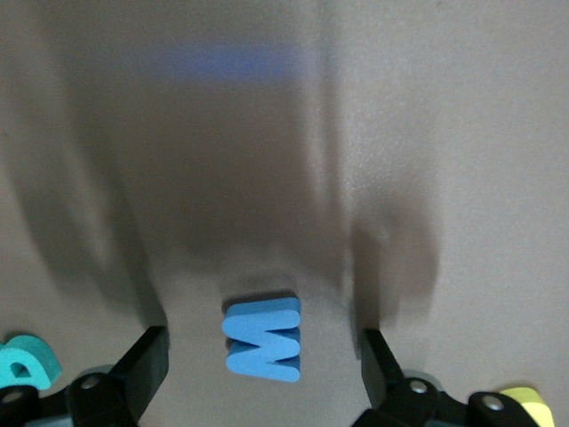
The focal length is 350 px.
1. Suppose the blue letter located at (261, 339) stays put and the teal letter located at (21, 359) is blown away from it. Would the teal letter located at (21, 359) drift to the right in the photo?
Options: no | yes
no
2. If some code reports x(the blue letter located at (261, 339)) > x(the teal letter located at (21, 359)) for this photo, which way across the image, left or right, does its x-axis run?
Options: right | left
right
